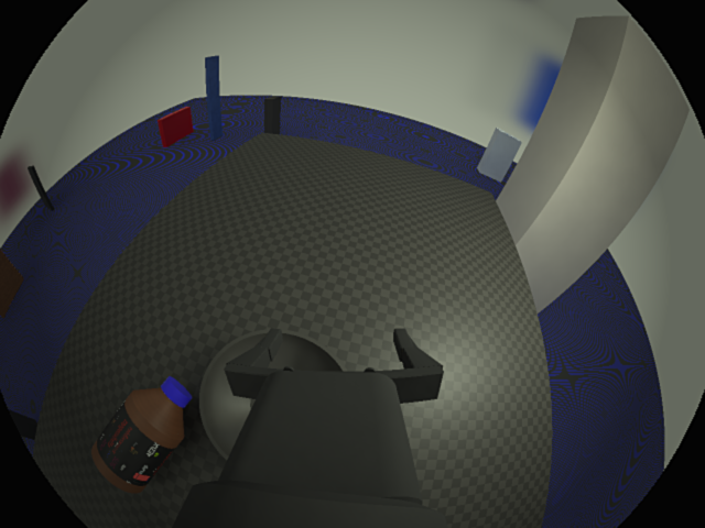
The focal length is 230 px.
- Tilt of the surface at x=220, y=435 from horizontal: 53°
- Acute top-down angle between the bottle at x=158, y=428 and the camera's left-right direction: 60°
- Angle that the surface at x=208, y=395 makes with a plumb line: 36°
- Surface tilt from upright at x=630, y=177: 0°
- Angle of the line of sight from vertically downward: 41°
